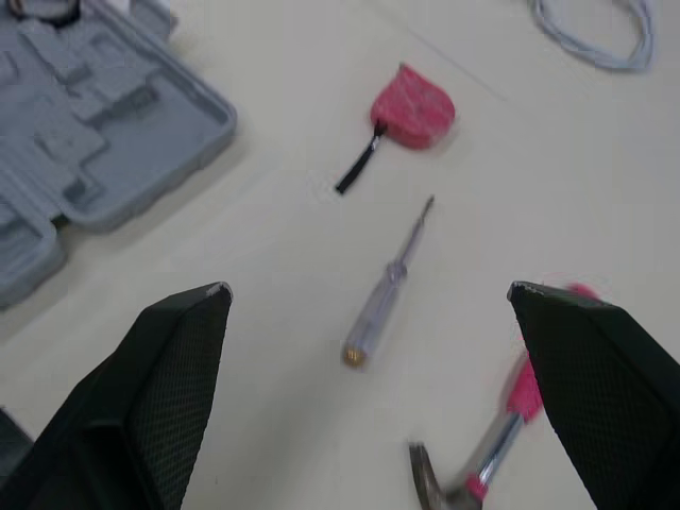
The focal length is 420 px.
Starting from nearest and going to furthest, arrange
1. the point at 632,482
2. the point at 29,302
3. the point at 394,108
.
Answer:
the point at 632,482
the point at 29,302
the point at 394,108

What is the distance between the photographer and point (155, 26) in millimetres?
286

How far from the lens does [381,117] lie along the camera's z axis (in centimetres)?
30.2

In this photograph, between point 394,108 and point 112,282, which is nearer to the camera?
point 112,282

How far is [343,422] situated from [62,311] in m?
0.161

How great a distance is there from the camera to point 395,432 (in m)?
0.226

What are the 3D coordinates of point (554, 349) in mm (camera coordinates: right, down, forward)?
(43, 19, 83)

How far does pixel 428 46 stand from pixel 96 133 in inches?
10.84

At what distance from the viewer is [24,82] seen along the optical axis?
26.2cm

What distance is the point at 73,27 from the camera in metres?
0.284

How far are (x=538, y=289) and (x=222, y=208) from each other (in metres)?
0.208

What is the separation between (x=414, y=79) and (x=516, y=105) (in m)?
0.102

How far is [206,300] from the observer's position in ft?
0.283

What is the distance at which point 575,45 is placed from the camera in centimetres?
40.7

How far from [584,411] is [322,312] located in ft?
0.591

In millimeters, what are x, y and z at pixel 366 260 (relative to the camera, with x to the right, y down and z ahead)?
(17, 3, 264)

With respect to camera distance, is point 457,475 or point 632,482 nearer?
point 632,482

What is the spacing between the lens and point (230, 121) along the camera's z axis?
0.870 feet

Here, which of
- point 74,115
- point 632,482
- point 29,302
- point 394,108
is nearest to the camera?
point 632,482

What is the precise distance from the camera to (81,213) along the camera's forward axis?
23.0cm

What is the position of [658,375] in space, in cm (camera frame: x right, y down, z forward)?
(4.8, 1.8, 6.1)

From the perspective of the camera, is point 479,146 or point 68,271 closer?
point 68,271

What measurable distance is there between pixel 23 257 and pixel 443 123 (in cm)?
27.3
